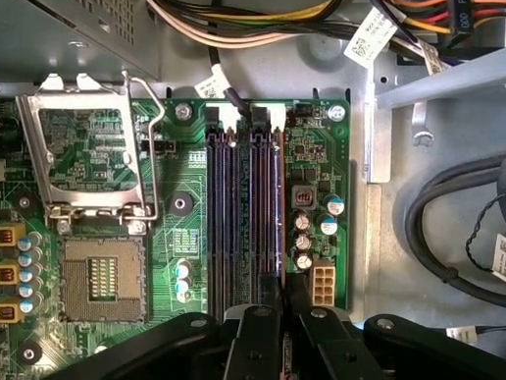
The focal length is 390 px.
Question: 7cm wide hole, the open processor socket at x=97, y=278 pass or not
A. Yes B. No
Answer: A. Yes

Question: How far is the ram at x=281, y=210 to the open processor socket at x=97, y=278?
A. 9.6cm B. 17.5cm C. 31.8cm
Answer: A. 9.6cm

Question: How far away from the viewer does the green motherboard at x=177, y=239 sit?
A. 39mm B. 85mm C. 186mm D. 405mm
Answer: C. 186mm

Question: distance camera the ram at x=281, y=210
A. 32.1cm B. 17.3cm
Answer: B. 17.3cm

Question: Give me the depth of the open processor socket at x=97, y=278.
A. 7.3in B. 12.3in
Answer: A. 7.3in

